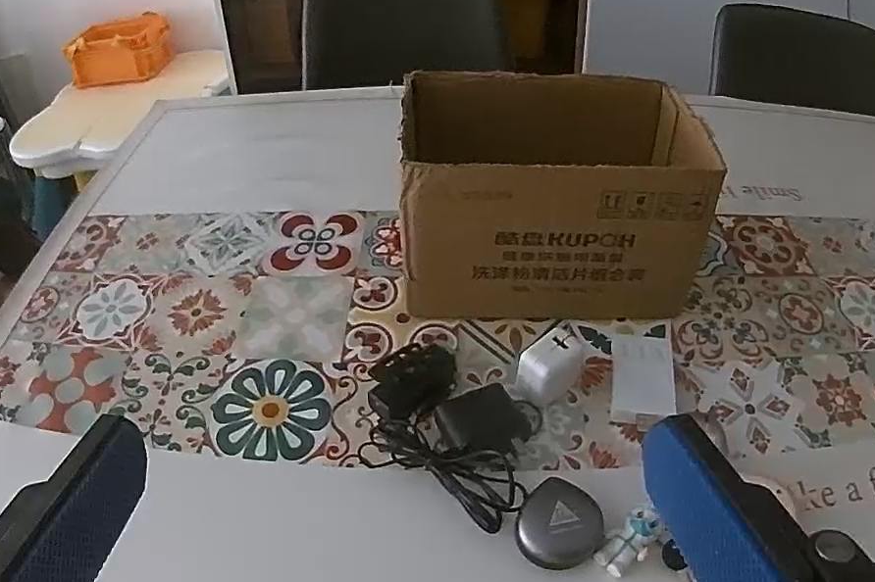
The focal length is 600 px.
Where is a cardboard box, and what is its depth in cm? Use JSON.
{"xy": [567, 195], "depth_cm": 39.5}
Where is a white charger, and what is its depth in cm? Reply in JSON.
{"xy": [550, 367], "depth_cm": 39.2}
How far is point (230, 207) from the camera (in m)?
0.640
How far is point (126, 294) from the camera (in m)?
0.539
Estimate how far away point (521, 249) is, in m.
0.431
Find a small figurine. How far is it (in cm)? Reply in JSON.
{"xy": [627, 544], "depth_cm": 31.4}
